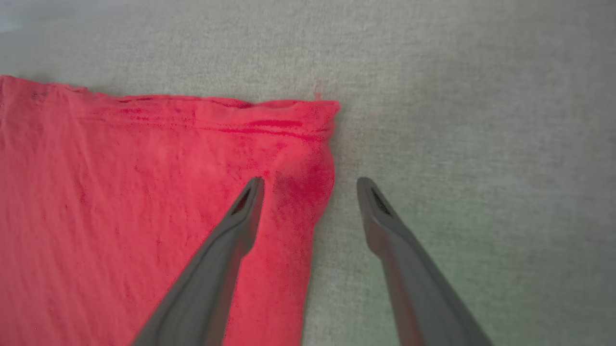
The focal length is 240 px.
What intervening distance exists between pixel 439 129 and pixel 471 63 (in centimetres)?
3.9

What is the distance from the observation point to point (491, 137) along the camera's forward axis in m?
0.113

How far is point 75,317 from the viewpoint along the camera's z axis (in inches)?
6.68

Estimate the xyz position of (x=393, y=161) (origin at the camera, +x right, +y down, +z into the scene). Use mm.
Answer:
(45, -5, 122)

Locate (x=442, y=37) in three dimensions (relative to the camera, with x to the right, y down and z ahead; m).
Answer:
(0.073, -0.072, 0.123)

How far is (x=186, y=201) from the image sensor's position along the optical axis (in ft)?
0.493

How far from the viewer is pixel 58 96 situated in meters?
0.189

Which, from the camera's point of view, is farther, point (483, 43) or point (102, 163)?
point (102, 163)

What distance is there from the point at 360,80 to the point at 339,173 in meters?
0.053

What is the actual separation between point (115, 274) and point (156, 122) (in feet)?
0.364

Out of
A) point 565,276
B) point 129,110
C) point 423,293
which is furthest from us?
point 129,110

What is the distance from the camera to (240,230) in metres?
0.081

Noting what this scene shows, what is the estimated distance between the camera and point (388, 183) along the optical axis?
122 millimetres

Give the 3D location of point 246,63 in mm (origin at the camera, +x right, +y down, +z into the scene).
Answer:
(-39, -69, 149)

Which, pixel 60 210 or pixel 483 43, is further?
pixel 60 210

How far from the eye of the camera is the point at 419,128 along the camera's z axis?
121 mm

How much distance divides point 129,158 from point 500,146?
22.7cm

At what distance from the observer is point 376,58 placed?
13.0 centimetres

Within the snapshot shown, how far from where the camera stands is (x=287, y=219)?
0.437 ft

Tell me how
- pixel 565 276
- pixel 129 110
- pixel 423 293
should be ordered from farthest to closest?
1. pixel 129 110
2. pixel 565 276
3. pixel 423 293

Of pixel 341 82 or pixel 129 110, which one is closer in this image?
pixel 341 82

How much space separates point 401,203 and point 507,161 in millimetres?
54

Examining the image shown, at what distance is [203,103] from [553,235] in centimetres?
20.1
